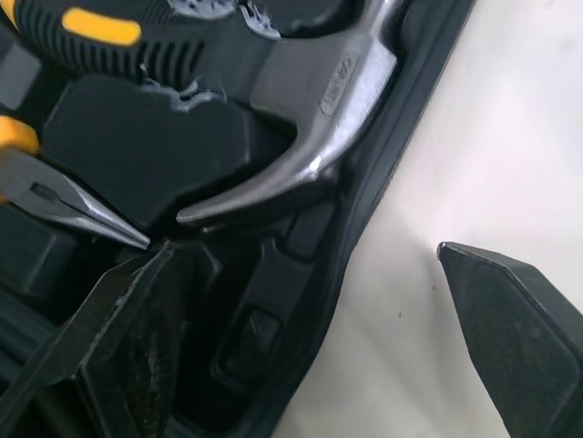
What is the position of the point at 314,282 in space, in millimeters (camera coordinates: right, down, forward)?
(7, 18, 104)

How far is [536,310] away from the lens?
61mm

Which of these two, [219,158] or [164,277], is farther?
[219,158]

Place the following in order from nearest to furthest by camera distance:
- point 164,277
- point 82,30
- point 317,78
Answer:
point 164,277, point 317,78, point 82,30

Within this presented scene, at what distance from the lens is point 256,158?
107 mm

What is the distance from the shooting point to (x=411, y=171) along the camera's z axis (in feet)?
0.393

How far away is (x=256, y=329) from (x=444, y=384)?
5.8 cm

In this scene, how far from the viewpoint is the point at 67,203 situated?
0.400ft

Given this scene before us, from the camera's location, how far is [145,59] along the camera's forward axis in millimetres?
120

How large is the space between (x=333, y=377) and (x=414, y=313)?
32 mm

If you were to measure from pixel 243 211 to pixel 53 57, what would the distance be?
0.336 feet

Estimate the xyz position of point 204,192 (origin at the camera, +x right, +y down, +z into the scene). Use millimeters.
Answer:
(-26, -8, 109)

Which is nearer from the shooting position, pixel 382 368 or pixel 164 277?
pixel 164 277

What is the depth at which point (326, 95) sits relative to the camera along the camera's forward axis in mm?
103

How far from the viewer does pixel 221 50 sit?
0.381 ft

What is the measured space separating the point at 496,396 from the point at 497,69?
10.4 centimetres

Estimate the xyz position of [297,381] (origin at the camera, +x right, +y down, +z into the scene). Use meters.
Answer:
(0.002, 0.045, 0.099)

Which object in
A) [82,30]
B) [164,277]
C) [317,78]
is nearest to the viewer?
[164,277]

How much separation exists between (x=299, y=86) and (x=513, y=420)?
97mm

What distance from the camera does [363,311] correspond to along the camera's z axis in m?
0.115

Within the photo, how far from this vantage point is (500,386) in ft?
0.236

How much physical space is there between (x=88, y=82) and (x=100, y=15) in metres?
0.024

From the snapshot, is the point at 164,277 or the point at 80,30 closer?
the point at 164,277
